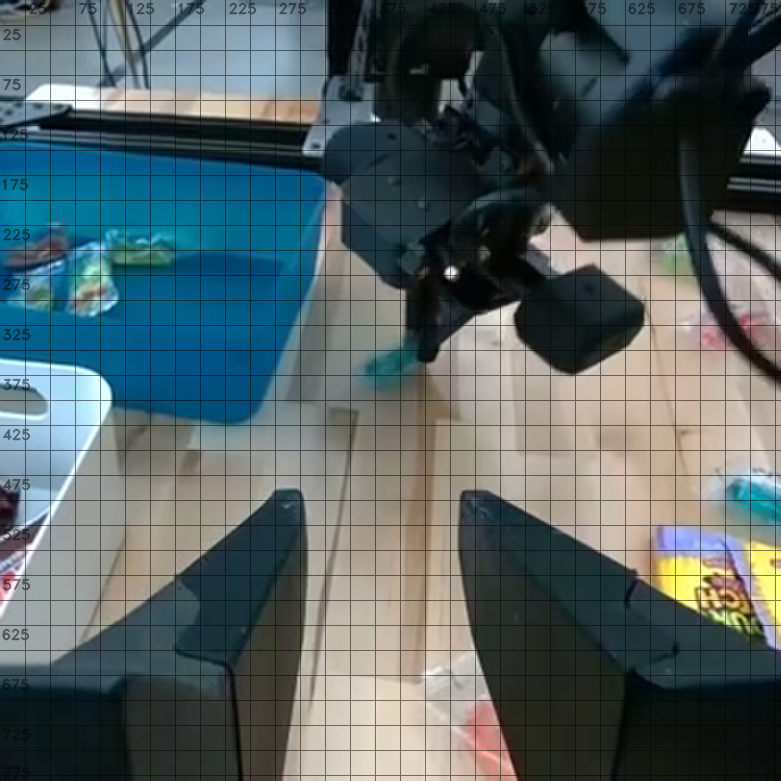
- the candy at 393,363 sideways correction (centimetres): right 3.3
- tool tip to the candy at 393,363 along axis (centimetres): 31.0
